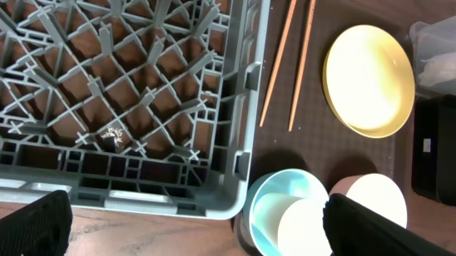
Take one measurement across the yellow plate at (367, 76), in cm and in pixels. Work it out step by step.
Actual size ≈ 18.2 cm
Opposite edges: (368, 26), (368, 136)
Size in pixels = 136 − 26 = 110 px
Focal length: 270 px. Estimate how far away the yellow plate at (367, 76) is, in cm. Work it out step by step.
Distance = focal length × actual size / size in pixels = 270 × 18.2 / 110 = 44.7 cm
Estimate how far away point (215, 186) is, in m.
0.323
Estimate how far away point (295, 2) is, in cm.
42.6
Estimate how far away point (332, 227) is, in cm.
9.1
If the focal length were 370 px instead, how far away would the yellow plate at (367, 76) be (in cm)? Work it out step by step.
Distance = focal length × actual size / size in pixels = 370 × 18.2 / 110 = 61.2 cm
